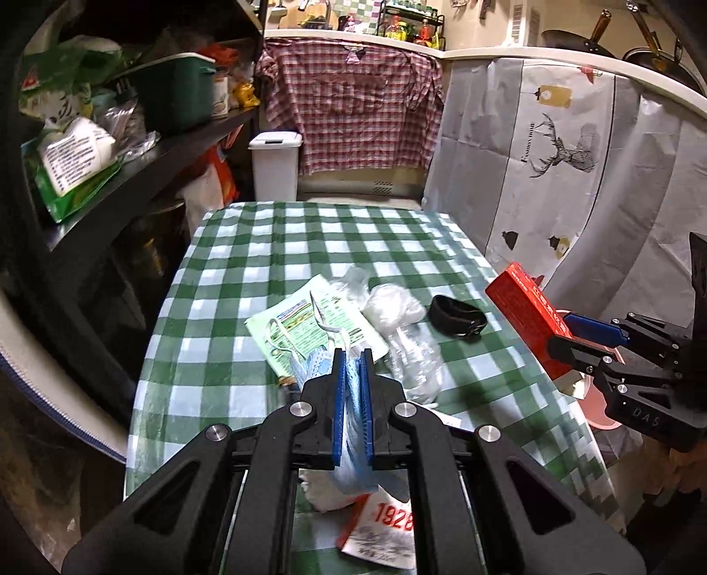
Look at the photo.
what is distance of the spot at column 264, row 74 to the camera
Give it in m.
~0.783 metres.

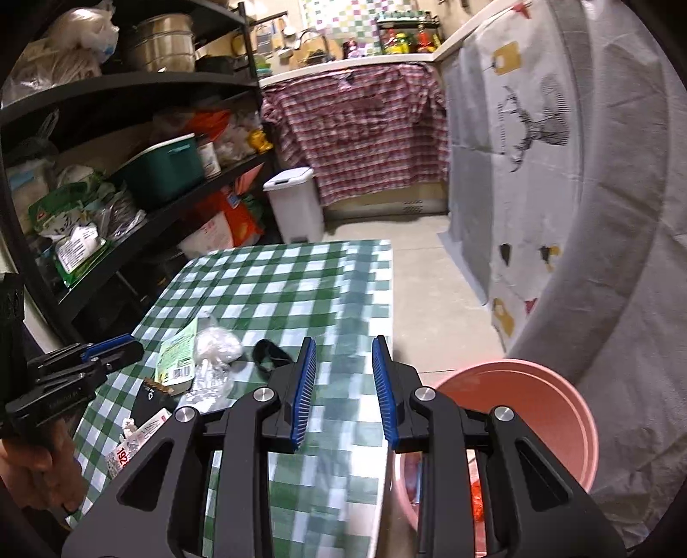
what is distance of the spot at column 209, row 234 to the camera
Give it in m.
~0.748 metres.

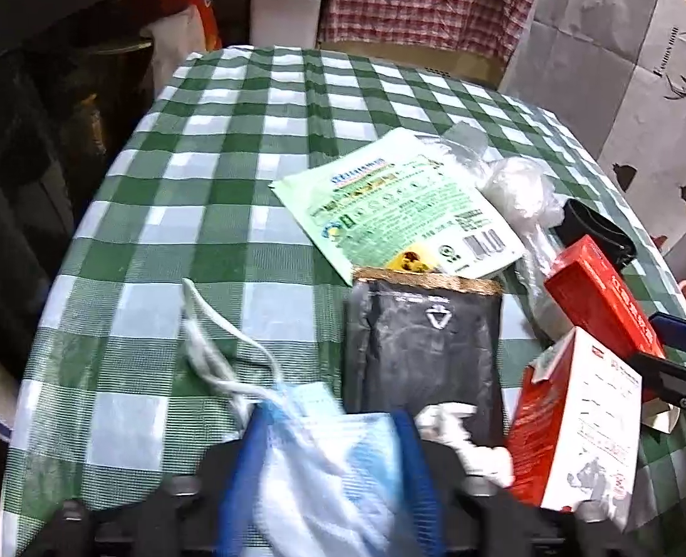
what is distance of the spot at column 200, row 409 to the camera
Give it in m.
~0.135 metres.

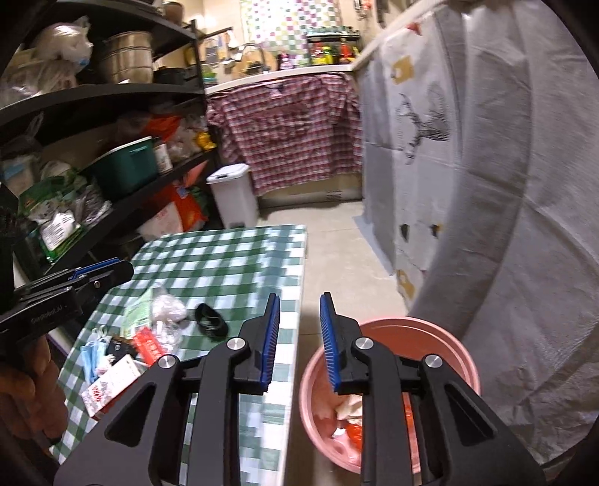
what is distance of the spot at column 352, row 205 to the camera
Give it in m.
~1.365 metres.

